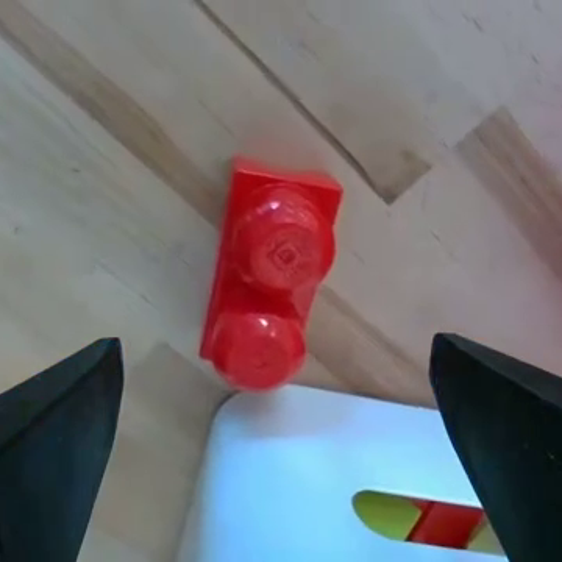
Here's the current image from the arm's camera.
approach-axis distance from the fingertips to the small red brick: 3.2 cm
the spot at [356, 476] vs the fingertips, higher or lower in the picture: lower
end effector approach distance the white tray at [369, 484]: 1.9 cm
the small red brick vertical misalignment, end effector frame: up: 1.0 cm
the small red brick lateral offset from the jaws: left: 0.2 cm
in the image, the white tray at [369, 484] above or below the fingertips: below
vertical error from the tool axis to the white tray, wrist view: down: 5.0 cm
